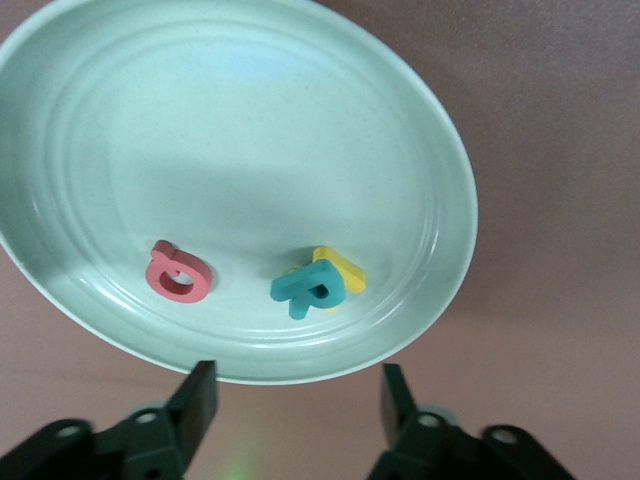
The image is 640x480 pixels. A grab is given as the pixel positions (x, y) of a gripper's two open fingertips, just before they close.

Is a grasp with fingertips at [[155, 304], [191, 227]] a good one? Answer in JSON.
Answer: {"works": false, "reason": "blocked"}

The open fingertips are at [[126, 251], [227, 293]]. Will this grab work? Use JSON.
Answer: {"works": true}

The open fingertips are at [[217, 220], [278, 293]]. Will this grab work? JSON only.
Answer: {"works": false, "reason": "finger_hits_object"}

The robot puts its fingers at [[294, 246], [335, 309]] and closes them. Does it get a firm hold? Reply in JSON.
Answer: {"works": true}

